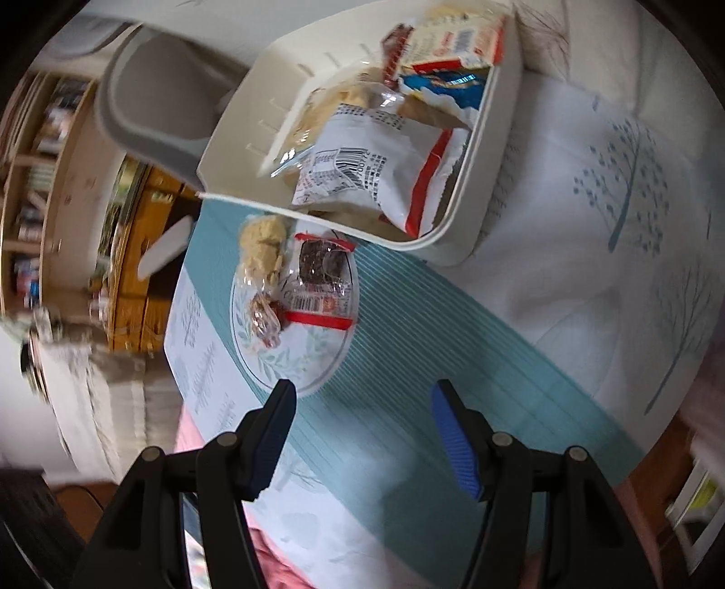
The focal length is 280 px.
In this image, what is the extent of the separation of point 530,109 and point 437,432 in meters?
0.278

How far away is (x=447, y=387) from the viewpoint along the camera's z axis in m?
0.110

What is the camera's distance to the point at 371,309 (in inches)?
9.02

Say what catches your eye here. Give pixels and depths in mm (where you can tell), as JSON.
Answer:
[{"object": "clear red-edged wrapper", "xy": [324, 272]}, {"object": "white plastic bin", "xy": [471, 181], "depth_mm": 115}, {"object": "pale crumbly snack", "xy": [263, 249], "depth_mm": 271}]

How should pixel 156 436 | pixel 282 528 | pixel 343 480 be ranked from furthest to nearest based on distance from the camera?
pixel 156 436 → pixel 282 528 → pixel 343 480

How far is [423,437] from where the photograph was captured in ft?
0.650

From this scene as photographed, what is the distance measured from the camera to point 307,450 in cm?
26.2

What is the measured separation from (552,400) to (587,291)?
78 mm

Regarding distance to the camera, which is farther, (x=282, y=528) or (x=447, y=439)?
(x=282, y=528)

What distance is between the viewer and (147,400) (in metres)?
1.157

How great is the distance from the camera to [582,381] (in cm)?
13.9

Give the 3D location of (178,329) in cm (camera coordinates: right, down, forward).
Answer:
(-36.6, 3.3, 46.0)

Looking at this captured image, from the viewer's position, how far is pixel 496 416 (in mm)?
170

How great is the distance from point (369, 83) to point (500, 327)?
0.226 metres

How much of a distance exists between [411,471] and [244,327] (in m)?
0.254

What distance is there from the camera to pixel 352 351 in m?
0.237

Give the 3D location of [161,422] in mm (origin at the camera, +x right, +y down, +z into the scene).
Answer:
(-1264, 689, 1291)

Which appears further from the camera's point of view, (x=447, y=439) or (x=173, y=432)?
(x=173, y=432)
